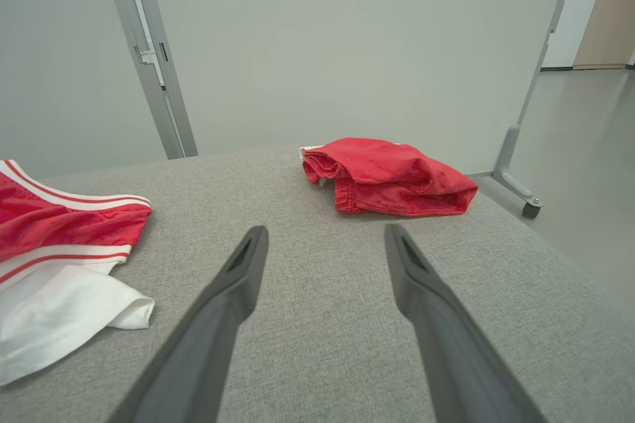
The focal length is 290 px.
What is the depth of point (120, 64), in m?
0.60
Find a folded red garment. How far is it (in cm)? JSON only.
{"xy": [392, 177], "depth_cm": 27.1}
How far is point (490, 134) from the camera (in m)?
0.91
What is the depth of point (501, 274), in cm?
24.4
